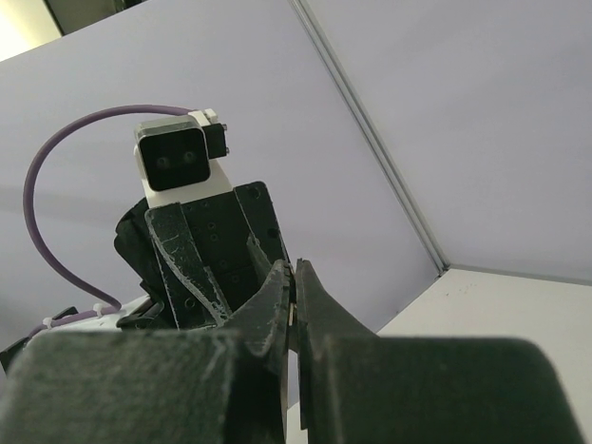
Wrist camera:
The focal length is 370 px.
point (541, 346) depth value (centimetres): 59.4
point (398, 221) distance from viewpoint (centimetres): 101.4
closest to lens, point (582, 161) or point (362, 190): point (582, 161)
